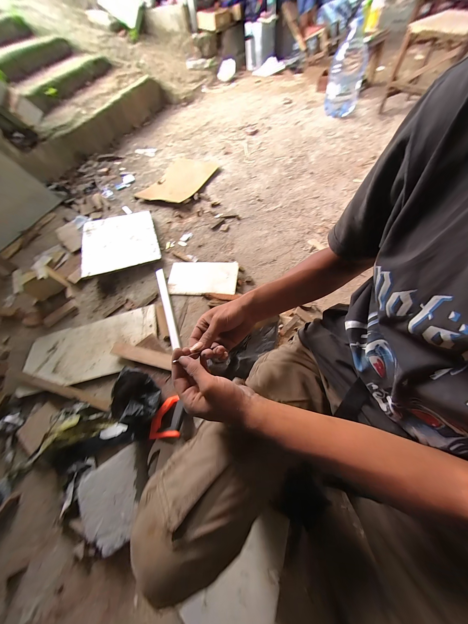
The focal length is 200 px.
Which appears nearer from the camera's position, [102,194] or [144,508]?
[144,508]

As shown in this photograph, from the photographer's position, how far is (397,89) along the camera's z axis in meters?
1.539

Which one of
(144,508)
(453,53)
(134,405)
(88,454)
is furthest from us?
(453,53)

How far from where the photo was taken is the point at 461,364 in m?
0.206

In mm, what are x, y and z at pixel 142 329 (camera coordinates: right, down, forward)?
(-392, 76, 873)

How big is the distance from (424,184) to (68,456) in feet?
3.448

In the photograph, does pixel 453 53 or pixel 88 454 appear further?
pixel 453 53

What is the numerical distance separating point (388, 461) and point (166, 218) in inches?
56.44

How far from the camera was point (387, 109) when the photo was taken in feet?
5.373

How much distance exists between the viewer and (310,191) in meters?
1.289

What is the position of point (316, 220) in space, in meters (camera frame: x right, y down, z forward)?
(0.480, -0.527, 1.174)

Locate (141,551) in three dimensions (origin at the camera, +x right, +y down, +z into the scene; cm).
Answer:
(-11.5, 29.6, 25.2)

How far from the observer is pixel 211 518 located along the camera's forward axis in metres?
0.251

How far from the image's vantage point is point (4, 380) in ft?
2.727

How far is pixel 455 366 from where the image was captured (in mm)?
211

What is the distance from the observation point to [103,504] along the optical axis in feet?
1.827

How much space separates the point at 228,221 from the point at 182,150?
40.97 inches

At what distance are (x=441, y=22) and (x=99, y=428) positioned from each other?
2.814m

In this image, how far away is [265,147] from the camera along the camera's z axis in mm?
1597

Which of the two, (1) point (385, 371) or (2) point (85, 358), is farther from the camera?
(2) point (85, 358)

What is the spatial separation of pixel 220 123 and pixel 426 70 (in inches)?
61.22

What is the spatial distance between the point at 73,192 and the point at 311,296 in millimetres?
1865

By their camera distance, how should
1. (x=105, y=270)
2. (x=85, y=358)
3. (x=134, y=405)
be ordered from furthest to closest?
(x=105, y=270)
(x=85, y=358)
(x=134, y=405)
